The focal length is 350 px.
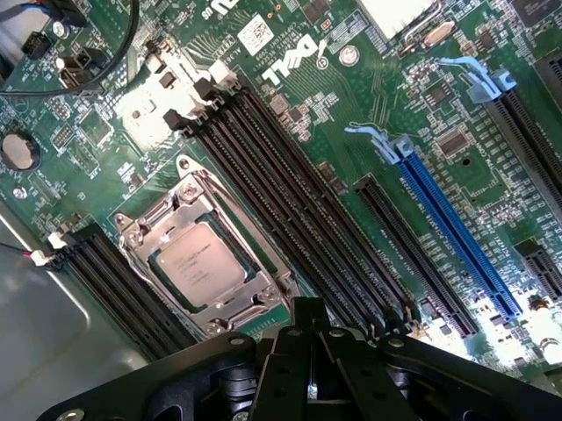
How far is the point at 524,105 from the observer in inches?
5.08

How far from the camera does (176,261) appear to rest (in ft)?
0.624

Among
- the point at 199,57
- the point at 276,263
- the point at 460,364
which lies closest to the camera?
the point at 460,364

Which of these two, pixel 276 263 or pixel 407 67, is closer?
pixel 407 67

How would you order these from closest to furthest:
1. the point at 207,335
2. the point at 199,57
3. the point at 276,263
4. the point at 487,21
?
the point at 487,21
the point at 199,57
the point at 276,263
the point at 207,335

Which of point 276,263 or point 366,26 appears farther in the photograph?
point 276,263

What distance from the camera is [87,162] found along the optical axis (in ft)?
0.634

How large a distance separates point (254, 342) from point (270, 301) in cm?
8.0

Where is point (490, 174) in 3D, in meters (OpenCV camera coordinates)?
(0.090, -0.017, 0.147)

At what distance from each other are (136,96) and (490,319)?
207mm

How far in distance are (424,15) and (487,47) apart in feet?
0.090

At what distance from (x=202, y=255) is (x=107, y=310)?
0.087 m

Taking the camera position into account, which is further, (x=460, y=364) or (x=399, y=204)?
(x=399, y=204)

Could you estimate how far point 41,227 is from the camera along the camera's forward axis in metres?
0.217

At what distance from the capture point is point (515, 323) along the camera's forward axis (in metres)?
0.165

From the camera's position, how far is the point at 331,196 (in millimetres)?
161

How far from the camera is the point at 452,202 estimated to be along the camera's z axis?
0.154 m

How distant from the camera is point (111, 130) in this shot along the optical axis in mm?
183

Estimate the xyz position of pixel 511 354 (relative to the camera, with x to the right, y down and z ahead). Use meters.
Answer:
(0.116, 0.070, 0.171)

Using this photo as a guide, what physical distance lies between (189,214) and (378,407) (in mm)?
133

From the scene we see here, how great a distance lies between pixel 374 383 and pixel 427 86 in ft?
0.387

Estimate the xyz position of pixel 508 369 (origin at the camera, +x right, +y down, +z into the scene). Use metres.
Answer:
(0.116, 0.079, 0.174)

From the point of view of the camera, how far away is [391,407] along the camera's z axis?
71 mm
